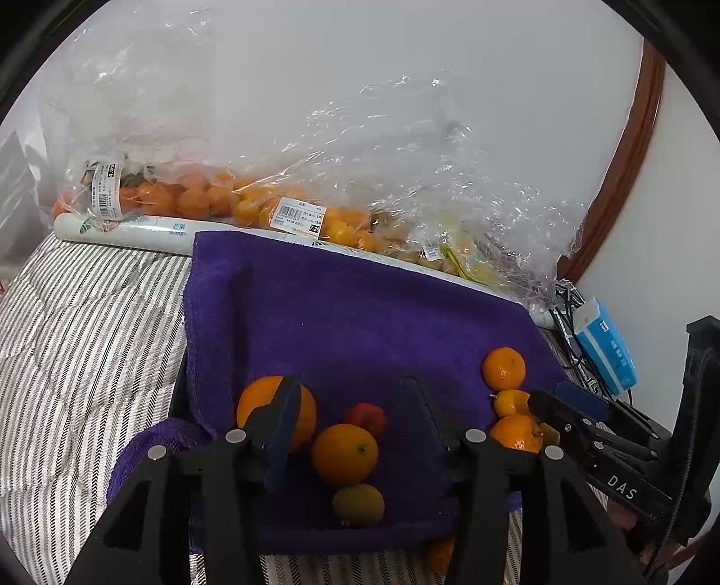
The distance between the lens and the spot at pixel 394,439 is 161 mm.
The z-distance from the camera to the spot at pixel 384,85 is 220 mm.
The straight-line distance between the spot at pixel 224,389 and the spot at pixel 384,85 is 313 mm.
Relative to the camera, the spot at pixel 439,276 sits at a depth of 275 mm.
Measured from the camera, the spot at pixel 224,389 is 129 mm away.
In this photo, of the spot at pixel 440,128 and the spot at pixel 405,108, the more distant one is the spot at pixel 440,128.
